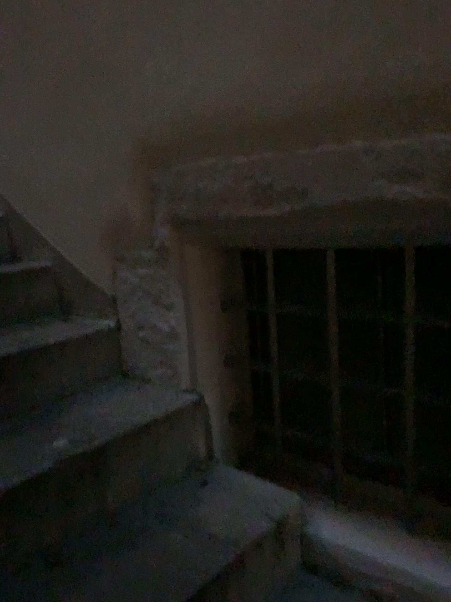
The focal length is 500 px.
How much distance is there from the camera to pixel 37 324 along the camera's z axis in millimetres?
1483

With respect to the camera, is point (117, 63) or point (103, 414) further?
point (117, 63)

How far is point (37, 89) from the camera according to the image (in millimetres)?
1646

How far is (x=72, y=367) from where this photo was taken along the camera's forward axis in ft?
4.74

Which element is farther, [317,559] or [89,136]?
[89,136]

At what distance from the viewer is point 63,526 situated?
1.07 meters

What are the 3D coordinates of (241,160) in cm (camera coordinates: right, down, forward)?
(4, -30, 111)

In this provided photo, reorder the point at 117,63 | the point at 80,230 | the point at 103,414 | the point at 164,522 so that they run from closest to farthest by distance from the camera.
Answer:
1. the point at 164,522
2. the point at 103,414
3. the point at 117,63
4. the point at 80,230

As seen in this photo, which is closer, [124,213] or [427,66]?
[427,66]

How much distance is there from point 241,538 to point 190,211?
0.75 metres

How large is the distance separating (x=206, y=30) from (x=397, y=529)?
1176mm

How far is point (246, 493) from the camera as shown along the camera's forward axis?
118 centimetres

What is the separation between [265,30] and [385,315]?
2.14ft

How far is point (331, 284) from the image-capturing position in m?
1.13

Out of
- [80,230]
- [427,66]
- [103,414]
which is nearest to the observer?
[427,66]

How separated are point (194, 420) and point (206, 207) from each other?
58cm

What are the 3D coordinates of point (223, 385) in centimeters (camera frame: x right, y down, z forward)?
(0, 26, 142)

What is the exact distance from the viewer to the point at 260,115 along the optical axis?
1051 mm

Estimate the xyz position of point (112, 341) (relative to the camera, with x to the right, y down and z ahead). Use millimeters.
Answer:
(-341, 142, 1541)

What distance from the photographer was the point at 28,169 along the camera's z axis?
177 centimetres

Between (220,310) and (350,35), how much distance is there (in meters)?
0.75

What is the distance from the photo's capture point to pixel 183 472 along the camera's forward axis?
1.31 meters
